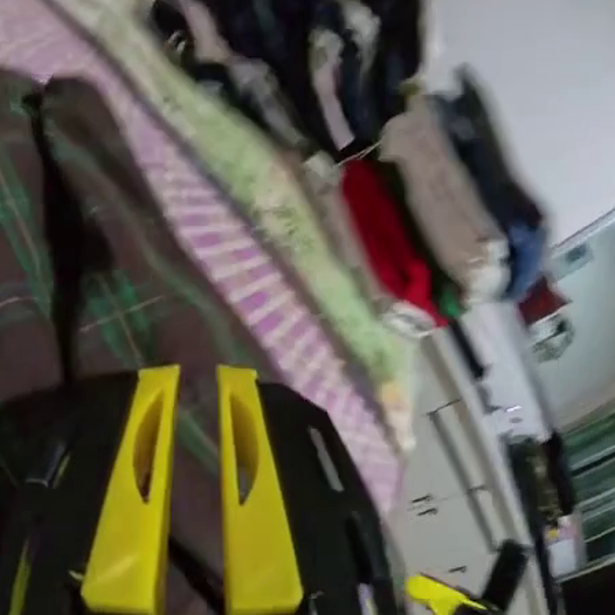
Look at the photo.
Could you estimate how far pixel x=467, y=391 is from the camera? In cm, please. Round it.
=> 141 centimeters
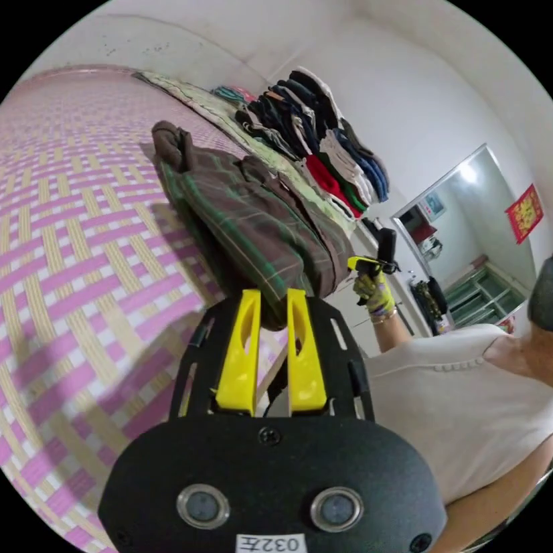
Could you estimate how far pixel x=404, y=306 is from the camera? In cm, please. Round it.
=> 142 centimeters
